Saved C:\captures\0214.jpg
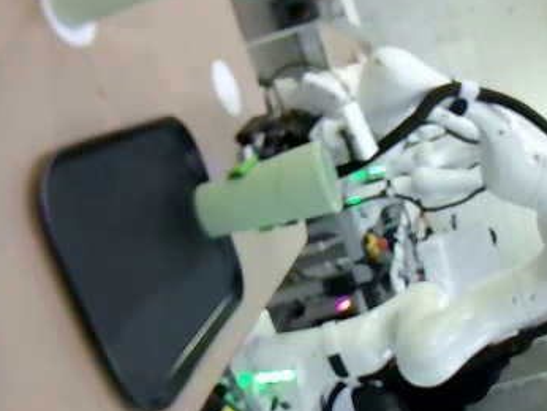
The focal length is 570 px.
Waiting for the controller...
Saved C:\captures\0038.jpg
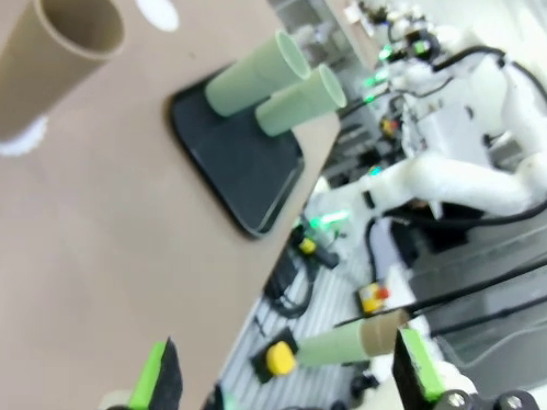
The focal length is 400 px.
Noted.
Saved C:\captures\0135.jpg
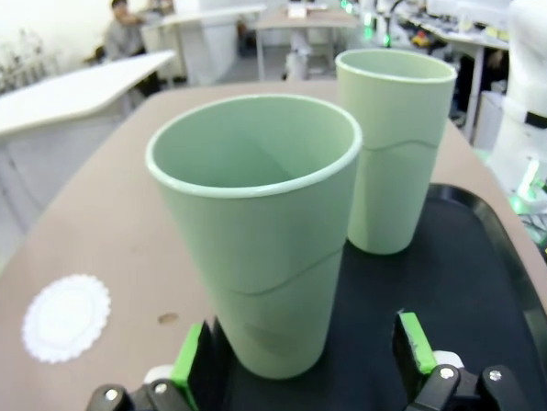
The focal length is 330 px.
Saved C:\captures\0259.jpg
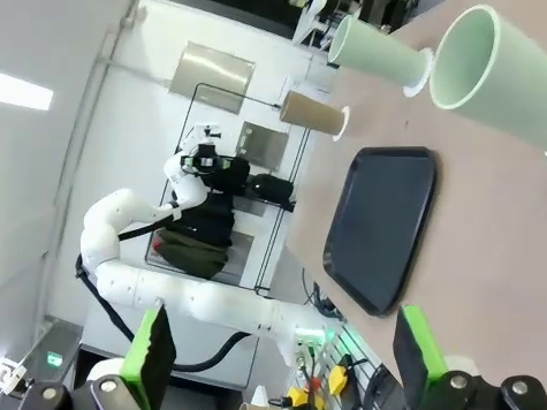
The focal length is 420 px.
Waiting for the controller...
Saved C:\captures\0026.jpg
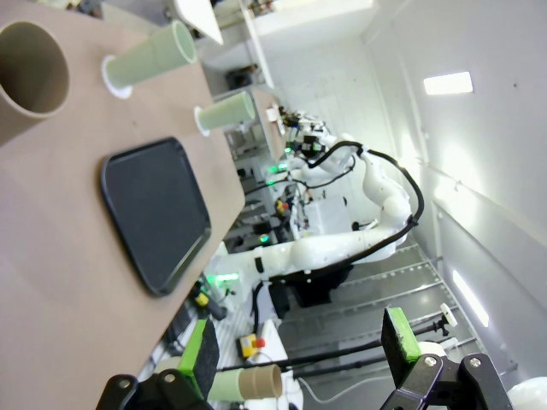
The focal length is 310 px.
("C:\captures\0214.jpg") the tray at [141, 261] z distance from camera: 23.7 inches
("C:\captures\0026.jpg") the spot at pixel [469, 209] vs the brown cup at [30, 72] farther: The spot at pixel [469, 209]
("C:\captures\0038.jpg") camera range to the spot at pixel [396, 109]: 111.0 inches
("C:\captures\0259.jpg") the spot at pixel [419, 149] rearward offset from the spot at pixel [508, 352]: 10.2 inches
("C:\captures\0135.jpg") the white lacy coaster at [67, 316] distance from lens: 9.9 inches
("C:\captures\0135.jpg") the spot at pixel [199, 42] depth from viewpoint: 129.5 inches
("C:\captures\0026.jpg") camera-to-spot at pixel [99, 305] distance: 14.5 inches
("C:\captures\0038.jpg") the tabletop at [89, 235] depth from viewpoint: 15.0 inches
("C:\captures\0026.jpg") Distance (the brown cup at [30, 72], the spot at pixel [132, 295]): 14.2 inches
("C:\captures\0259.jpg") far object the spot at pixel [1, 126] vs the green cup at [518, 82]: The spot at pixel [1, 126]
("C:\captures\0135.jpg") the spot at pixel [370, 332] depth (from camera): 9.0 inches
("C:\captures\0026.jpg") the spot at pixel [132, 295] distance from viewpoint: 17.6 inches
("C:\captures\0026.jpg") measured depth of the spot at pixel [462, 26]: 85.5 inches
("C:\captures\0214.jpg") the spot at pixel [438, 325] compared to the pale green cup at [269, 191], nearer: The pale green cup at [269, 191]
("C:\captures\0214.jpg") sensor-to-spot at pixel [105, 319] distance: 20.1 inches
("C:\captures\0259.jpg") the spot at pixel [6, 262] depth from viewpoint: 121.3 inches
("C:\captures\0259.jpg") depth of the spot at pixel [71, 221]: 170.7 inches
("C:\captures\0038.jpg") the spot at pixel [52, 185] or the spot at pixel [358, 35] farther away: The spot at pixel [358, 35]
